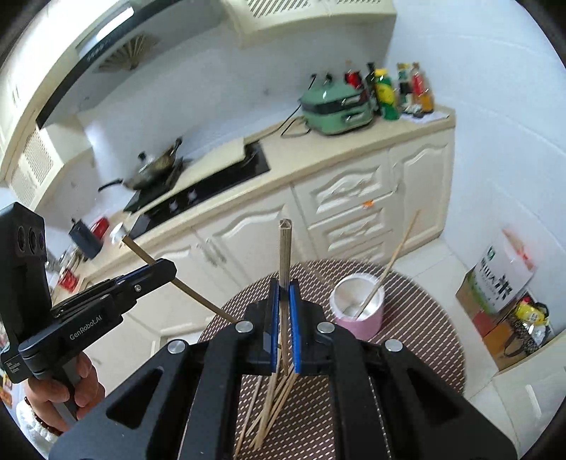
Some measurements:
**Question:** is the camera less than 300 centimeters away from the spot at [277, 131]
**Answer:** yes

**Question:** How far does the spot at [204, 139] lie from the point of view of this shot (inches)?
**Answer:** 43.5

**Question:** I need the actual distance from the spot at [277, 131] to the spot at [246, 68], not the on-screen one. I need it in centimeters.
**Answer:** 40.2

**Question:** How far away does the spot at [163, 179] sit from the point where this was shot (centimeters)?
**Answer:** 82.8

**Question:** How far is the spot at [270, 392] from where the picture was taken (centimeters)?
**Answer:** 31.4

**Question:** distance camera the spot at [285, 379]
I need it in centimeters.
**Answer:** 32.9

